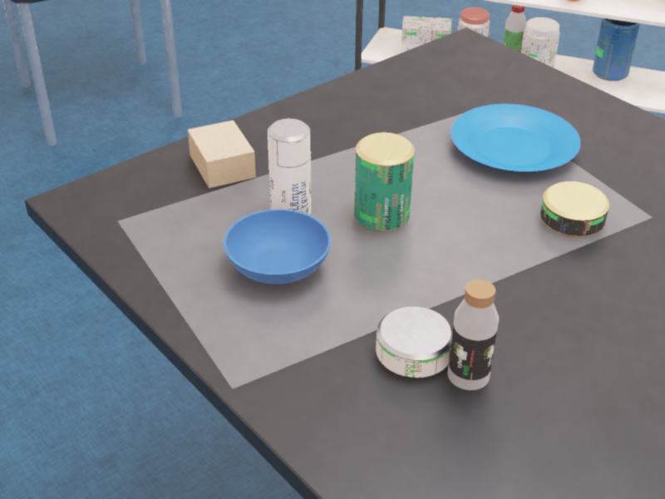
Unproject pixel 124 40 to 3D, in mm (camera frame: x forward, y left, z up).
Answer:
(3253, 722, 725)

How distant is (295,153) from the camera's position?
1.165 meters

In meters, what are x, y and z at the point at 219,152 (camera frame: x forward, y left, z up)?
(1.293, 0.155, 0.133)

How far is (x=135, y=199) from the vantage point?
50.44 inches

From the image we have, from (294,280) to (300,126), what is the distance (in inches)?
7.84

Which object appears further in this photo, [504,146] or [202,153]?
[504,146]

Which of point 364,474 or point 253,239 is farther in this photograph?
point 253,239

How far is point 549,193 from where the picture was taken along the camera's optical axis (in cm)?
123.6

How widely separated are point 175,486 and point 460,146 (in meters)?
0.871

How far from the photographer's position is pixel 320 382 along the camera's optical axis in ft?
3.326

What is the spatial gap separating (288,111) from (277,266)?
0.388 meters

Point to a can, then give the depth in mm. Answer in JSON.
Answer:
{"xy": [383, 181], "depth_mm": 1172}

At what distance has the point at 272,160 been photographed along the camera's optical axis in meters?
1.182

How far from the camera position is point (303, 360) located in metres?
1.040

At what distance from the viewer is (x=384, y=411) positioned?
98.3 cm

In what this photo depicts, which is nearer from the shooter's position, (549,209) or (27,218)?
(549,209)

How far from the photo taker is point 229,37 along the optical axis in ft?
10.758

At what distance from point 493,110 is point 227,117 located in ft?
5.000
